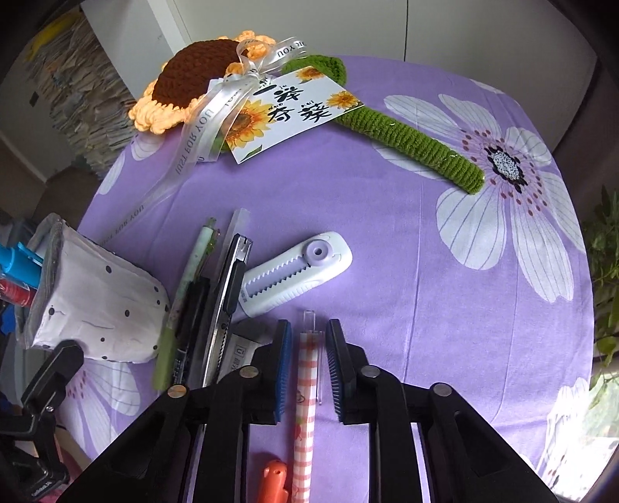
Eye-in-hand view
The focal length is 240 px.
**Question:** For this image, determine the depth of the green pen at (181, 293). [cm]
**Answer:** approx. 13.8 centimetres

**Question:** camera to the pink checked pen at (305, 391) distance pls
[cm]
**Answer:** approx. 11.0 centimetres

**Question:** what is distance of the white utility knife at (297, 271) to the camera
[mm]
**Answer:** approx. 129 millimetres

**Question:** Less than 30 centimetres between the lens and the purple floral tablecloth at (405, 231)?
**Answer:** yep

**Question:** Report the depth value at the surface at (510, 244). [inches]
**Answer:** approx. 5.0 inches

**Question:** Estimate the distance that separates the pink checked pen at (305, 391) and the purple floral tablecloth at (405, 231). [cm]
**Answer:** approx. 11.2 centimetres

